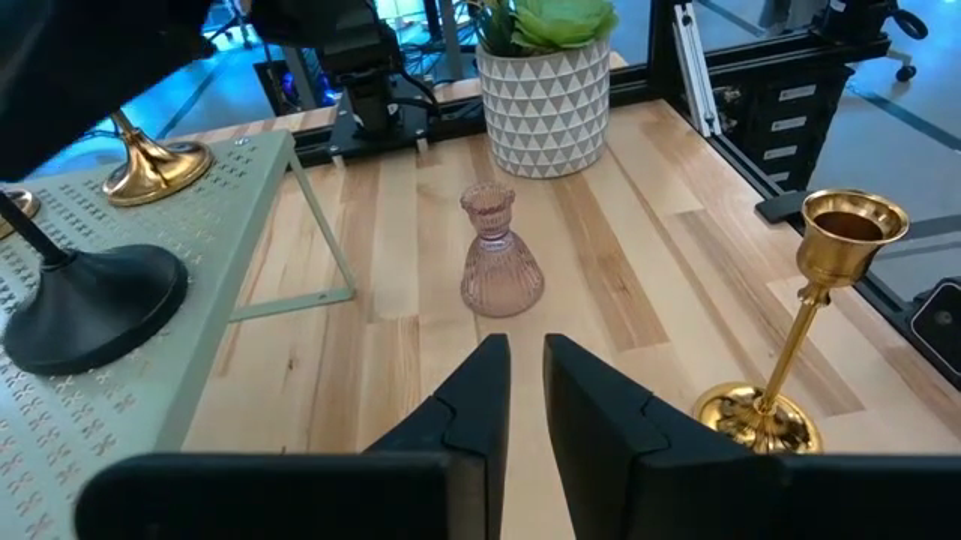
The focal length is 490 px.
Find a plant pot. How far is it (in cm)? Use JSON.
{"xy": [545, 90], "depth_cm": 45.4}
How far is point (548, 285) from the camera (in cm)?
40.4
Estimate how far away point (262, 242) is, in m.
0.52
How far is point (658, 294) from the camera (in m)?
0.38
